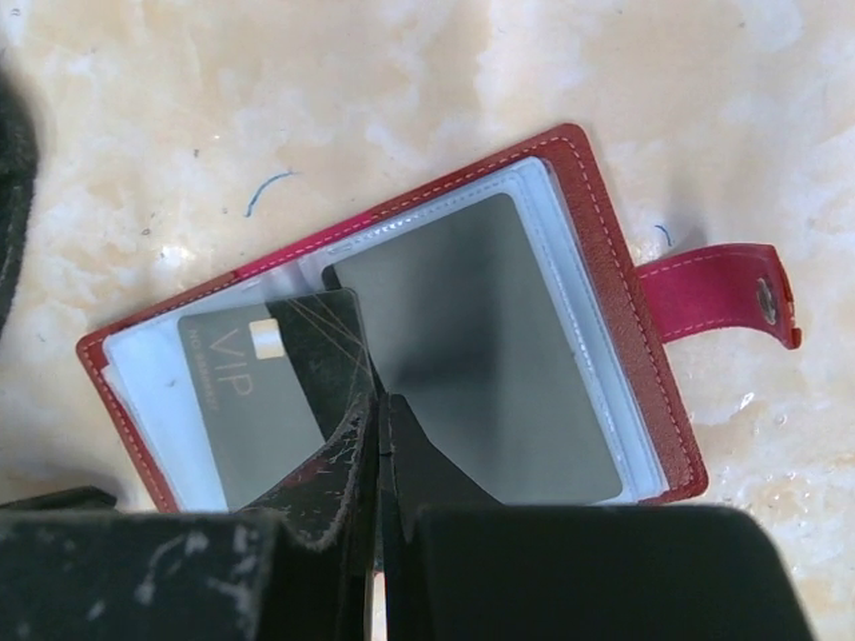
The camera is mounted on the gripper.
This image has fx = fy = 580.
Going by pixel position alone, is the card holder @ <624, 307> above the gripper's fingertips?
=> yes
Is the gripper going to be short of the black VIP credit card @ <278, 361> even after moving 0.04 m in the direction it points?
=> no
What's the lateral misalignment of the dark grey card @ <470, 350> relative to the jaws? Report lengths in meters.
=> right: 0.023
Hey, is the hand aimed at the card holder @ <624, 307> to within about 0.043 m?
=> no
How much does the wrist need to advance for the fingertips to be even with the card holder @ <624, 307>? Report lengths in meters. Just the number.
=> 0.016
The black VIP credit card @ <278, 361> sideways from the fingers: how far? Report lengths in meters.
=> left: 0.030
